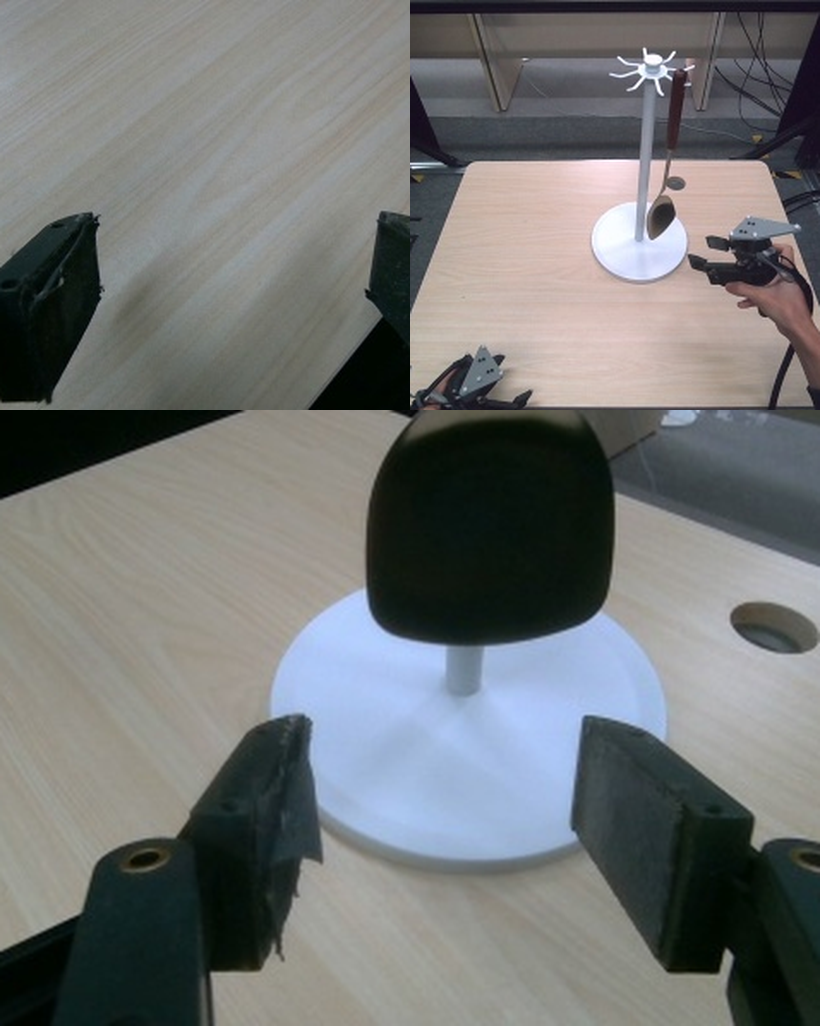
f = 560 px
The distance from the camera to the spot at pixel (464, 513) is 17 centimetres.
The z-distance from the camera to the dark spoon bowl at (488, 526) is 17 centimetres.
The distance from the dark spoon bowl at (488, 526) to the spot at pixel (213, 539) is 31 centimetres.
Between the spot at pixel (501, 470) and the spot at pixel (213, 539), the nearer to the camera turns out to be the spot at pixel (501, 470).
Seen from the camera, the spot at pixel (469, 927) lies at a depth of 23 centimetres.
